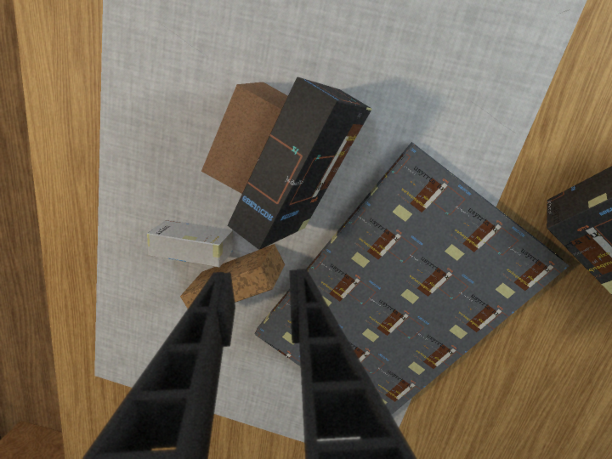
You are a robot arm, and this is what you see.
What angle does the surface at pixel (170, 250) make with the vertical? 90 deg
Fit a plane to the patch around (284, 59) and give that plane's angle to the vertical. 90 deg
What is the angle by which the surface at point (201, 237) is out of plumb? 1 deg
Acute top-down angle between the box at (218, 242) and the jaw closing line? 6 deg
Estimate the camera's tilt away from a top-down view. 23 deg
